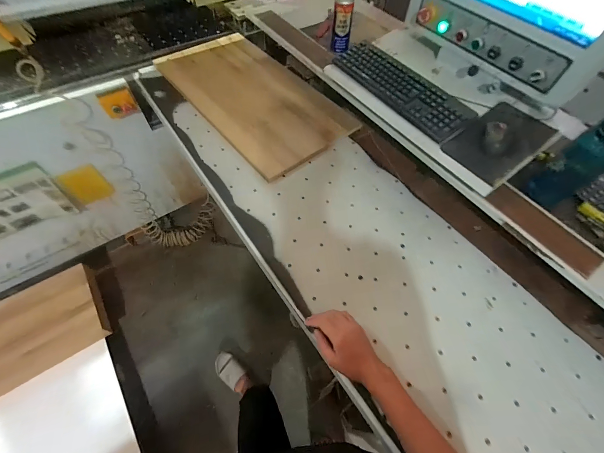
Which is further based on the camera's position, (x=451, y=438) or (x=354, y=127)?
(x=354, y=127)

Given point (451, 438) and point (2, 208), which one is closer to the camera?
point (451, 438)

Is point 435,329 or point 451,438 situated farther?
point 435,329

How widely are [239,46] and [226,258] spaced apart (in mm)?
1118

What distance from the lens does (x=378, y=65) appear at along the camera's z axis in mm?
796

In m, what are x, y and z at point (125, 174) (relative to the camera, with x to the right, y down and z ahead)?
(-0.852, -0.249, 1.302)

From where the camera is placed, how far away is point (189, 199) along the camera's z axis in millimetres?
1686

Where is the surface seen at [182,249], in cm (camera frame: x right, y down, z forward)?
(-76.1, 14.4, 170.9)

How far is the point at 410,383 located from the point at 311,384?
0.91m

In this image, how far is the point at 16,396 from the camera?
3.984ft

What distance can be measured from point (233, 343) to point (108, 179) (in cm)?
105.3

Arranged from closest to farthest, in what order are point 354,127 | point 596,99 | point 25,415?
point 354,127
point 596,99
point 25,415

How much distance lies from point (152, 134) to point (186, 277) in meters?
0.86

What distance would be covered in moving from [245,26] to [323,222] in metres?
1.06

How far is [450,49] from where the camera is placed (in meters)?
0.78

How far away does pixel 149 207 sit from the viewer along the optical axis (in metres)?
1.52

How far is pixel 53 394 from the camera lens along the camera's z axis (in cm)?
126.3

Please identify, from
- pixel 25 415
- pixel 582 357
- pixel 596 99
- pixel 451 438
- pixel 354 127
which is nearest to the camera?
pixel 451 438

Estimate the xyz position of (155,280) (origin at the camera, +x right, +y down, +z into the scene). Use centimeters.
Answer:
(-90.3, 33.7, 166.0)

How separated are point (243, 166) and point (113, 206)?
3.180 ft

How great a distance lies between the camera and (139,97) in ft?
3.73

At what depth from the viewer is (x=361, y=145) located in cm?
88.5

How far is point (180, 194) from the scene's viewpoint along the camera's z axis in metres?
1.62
